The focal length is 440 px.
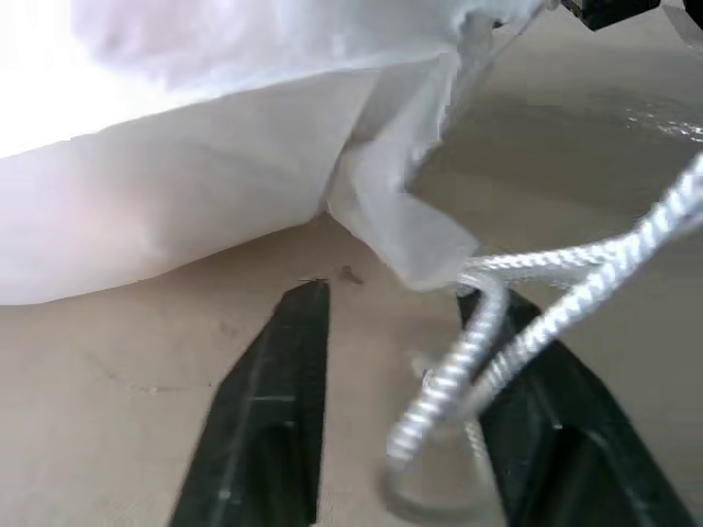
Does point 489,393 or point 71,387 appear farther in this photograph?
point 71,387

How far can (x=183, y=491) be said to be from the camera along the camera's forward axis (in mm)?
61

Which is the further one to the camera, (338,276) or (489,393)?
(338,276)

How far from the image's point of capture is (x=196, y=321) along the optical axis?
0.122 m

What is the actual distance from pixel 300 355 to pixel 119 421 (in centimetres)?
6.4

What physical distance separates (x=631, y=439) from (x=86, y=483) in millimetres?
106

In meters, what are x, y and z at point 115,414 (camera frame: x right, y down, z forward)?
(-0.058, 0.037, 0.104)

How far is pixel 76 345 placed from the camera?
0.384 feet

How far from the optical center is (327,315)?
8.4 centimetres

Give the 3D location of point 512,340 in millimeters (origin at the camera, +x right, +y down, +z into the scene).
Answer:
(25, 12, 68)

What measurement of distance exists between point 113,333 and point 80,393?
0.018 meters

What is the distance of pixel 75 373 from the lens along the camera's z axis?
0.367 feet

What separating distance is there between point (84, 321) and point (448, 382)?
105 mm

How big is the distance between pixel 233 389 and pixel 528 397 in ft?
0.147

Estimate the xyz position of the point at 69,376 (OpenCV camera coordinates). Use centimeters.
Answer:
(-7.4, 2.9, 11.1)

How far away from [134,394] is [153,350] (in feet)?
0.042

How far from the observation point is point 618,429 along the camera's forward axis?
0.062 m

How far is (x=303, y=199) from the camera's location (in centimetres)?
11.5

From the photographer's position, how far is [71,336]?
119 mm

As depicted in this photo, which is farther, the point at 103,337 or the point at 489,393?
the point at 103,337

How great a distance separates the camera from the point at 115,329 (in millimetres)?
120
